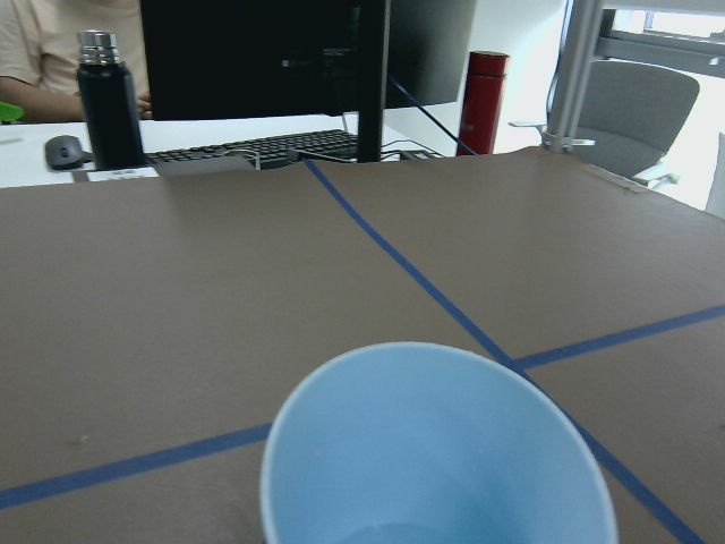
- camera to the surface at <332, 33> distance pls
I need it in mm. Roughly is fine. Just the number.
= 721
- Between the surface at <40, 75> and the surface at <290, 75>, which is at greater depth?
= surface at <40, 75>
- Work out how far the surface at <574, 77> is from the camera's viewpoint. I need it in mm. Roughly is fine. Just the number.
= 726
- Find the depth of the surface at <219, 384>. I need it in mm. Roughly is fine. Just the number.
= 296
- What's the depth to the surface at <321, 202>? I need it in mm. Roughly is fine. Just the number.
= 554
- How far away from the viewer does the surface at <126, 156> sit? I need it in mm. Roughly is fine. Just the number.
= 721
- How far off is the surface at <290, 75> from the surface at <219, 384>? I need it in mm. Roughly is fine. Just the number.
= 538
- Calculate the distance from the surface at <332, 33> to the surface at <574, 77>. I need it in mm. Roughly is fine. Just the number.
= 342
